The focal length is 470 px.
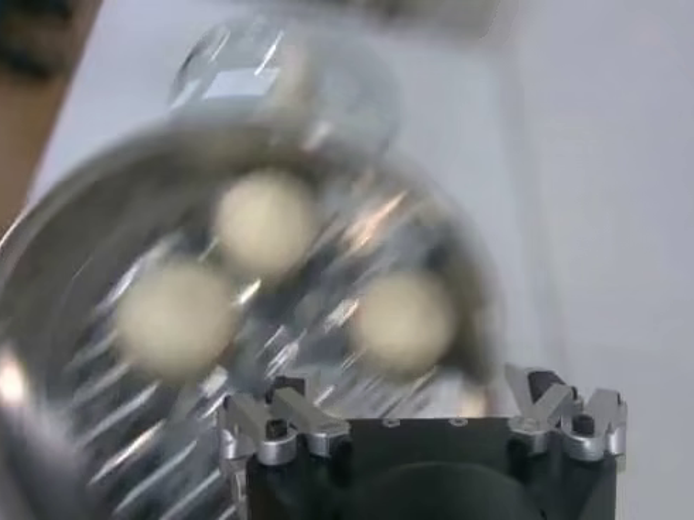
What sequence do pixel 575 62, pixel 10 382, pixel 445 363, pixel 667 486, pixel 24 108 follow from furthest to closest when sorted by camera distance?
pixel 24 108
pixel 575 62
pixel 667 486
pixel 445 363
pixel 10 382

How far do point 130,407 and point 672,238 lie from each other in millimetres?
709

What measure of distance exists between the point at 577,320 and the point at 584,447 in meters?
0.475

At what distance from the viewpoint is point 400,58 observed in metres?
0.732

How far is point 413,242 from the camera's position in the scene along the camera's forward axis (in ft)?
1.246

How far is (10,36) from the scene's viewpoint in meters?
1.533

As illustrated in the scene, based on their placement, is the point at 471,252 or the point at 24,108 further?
the point at 24,108

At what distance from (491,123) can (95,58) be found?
0.556 m

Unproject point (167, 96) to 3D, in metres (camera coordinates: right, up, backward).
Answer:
(-0.230, 0.211, -0.629)

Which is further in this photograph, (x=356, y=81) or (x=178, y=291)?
(x=356, y=81)

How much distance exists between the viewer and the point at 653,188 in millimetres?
629

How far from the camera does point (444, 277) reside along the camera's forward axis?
1.161 ft

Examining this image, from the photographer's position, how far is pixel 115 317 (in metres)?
0.336

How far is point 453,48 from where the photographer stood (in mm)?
768

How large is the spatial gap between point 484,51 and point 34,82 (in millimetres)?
1373

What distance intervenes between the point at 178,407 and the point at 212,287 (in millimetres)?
82

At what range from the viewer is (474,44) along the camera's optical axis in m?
0.807

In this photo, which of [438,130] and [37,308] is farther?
[438,130]

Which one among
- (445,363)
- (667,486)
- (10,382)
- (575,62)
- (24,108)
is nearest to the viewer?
(10,382)

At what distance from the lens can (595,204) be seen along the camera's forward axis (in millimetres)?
611

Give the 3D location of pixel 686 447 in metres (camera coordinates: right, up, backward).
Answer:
(0.404, -0.223, -0.509)

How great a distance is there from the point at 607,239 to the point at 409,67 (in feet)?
1.298

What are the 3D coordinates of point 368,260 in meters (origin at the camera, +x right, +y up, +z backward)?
(0.018, -0.001, -0.376)
